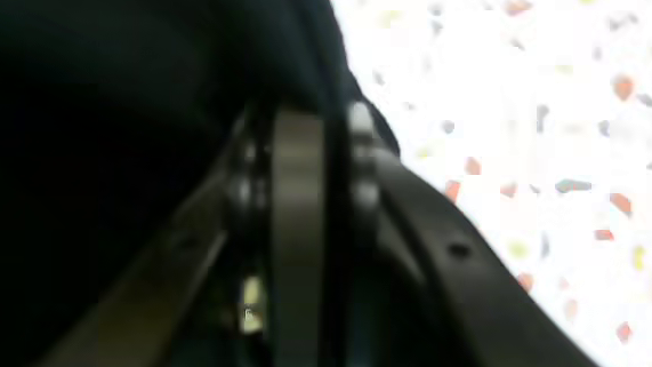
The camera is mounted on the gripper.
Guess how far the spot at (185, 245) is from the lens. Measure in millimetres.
Approximately 87 mm.
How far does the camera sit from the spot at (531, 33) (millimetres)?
Roughly 300 mm.
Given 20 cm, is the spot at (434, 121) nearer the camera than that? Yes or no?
no
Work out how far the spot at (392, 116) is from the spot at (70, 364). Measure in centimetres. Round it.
About 22 cm apart.
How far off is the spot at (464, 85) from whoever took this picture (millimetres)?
I'd say 285 mm.
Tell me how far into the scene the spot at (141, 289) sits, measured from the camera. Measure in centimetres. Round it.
Depth: 8 cm.
